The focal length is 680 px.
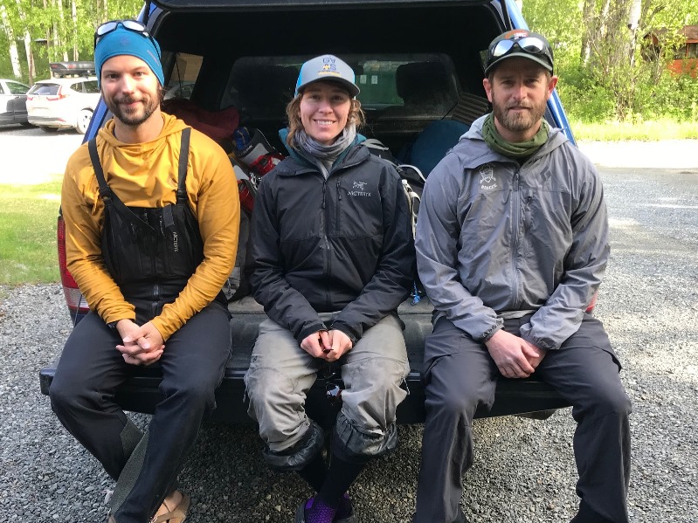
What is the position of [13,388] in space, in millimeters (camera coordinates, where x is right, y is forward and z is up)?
(-1985, 3937, -754)

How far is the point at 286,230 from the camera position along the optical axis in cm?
267

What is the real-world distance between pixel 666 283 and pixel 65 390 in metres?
5.01

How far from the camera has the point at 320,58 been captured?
8.98ft

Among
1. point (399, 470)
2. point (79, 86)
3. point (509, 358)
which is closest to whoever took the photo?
point (509, 358)

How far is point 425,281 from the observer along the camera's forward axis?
2.60 meters

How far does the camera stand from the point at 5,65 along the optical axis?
109 feet

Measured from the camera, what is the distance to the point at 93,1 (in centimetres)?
2899

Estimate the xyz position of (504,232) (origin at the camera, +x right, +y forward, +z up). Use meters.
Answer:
(0.57, 2.54, 0.10)

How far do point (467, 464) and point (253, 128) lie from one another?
2954 millimetres

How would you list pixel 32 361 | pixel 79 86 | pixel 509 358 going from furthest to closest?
pixel 79 86 → pixel 32 361 → pixel 509 358

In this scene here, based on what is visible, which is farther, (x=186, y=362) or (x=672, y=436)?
(x=672, y=436)

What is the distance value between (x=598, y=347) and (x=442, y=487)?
2.46 ft

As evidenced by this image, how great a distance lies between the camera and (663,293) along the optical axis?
5.53 meters

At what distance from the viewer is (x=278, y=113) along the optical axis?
4.76m

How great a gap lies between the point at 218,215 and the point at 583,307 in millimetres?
1402

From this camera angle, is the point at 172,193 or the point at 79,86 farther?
the point at 79,86

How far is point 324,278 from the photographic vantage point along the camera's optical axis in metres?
2.67

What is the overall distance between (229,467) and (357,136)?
1.65 m

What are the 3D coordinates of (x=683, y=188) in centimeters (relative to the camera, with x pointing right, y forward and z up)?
(479, 1005, 104)

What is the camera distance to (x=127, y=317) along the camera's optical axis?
256 centimetres

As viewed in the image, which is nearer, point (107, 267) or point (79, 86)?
point (107, 267)

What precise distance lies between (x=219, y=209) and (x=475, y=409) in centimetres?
122
